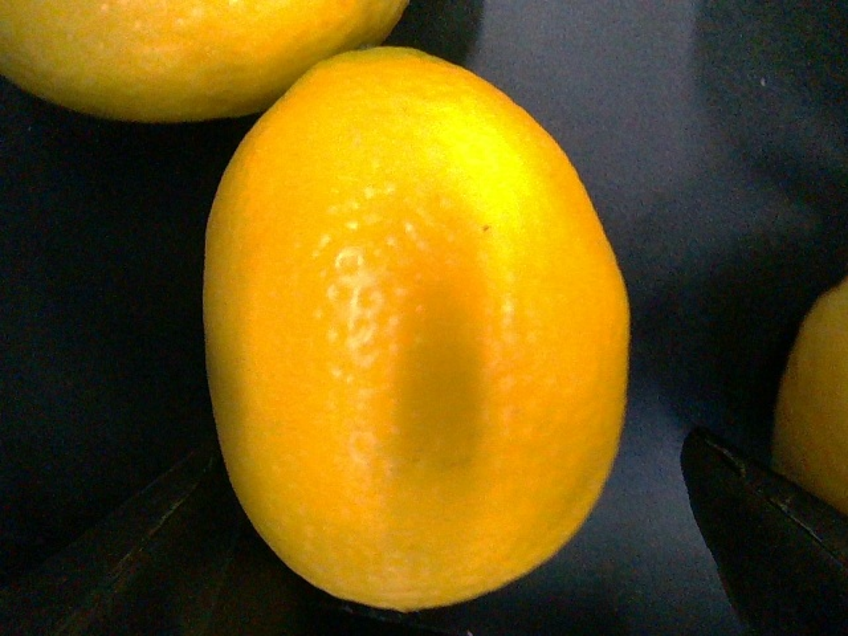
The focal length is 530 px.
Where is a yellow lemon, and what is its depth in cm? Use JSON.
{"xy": [416, 314], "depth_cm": 6.0}
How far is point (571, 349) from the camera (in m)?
0.064
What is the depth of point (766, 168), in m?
0.105
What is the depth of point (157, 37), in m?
0.069
